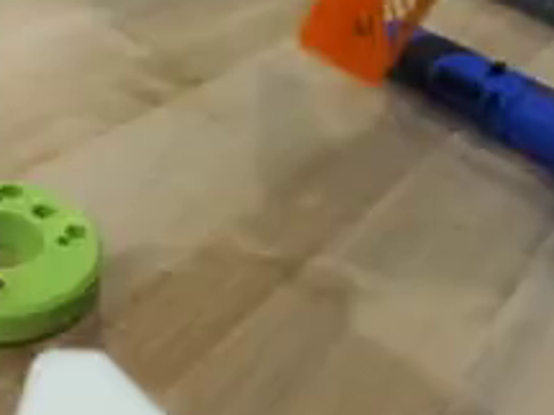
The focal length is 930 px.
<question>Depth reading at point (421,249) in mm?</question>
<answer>approx. 496 millimetres</answer>
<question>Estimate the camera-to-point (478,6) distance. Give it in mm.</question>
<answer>approx. 814 millimetres</answer>
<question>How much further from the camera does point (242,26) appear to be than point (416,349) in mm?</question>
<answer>approx. 234 millimetres</answer>
